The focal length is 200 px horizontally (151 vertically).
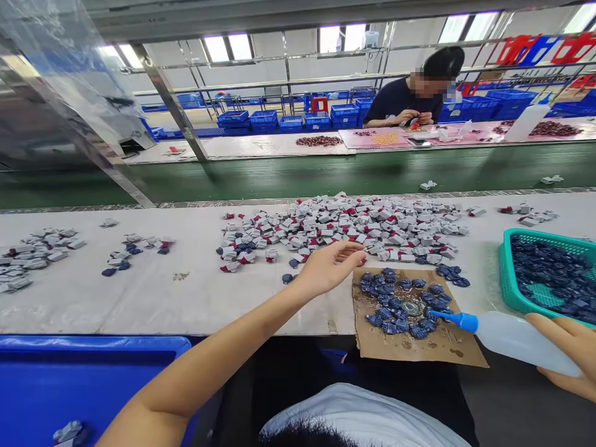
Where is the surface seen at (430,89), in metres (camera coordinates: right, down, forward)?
(0.609, -0.815, 0.906)

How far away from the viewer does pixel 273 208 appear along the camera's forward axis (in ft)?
1.750

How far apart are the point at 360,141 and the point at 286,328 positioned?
41.25 inches

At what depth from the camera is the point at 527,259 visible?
36.1cm

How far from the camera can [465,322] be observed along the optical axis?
0.820 feet

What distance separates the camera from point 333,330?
0.296m

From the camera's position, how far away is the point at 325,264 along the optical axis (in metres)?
0.248

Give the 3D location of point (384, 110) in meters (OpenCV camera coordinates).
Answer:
(0.525, -0.908, 1.199)

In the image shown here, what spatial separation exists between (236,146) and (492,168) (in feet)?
3.751

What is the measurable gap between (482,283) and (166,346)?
0.538m

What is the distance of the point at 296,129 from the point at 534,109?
129.31 inches

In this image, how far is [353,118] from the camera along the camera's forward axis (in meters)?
3.286

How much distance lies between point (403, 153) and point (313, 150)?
39.2cm

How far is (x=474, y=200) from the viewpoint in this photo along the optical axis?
0.514 m

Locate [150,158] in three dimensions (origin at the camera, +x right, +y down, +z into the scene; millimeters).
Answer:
(-725, -426, 980)

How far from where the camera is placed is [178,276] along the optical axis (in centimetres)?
40.1

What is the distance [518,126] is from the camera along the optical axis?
802 mm

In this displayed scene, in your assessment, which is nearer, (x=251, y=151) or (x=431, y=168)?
(x=431, y=168)

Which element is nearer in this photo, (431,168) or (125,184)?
(125,184)

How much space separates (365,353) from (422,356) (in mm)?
74

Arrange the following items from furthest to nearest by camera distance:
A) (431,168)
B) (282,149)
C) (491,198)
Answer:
(282,149), (431,168), (491,198)

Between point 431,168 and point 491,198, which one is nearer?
point 491,198

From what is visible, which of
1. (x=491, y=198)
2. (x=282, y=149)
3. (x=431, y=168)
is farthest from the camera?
(x=282, y=149)
